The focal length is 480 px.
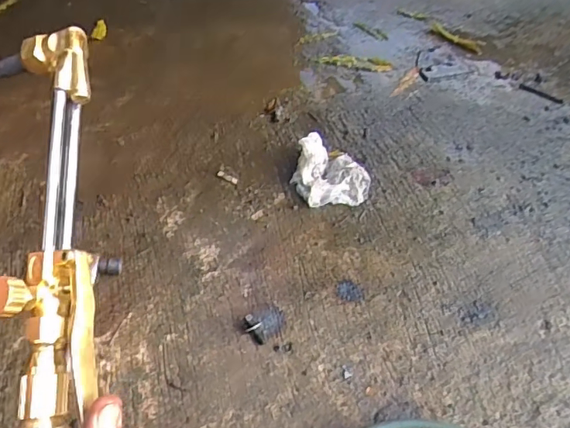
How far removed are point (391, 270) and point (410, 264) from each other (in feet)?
0.098

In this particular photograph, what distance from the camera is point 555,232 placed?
0.745 meters

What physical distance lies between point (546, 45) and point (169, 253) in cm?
94.3

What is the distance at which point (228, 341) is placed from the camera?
2.164ft

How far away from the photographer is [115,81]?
3.480 feet

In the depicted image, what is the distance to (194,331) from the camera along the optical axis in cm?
67.0

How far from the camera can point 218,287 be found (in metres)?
0.715

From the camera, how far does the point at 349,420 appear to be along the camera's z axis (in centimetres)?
58.7

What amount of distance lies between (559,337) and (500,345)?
7.7 centimetres

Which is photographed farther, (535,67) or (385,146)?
(535,67)

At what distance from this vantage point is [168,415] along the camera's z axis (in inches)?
23.49

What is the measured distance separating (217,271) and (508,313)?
0.420m

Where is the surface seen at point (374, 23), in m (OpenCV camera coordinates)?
(0.221, -0.470, 1.190)

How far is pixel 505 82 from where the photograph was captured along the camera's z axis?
39.89 inches

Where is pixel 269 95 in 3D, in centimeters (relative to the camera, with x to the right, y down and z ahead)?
(-3.2, -25.1, 102.4)

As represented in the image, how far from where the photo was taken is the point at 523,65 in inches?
41.05

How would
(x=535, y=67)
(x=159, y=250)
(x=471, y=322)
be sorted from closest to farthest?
1. (x=471, y=322)
2. (x=159, y=250)
3. (x=535, y=67)

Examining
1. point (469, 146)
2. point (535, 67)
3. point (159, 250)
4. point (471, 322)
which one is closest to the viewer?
point (471, 322)

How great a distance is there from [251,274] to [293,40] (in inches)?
26.75

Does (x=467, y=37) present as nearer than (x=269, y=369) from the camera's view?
No

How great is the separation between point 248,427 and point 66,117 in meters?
0.429

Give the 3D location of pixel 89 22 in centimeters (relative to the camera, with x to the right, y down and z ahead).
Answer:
(-50.7, -49.5, 125.0)

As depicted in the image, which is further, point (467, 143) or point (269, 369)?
point (467, 143)
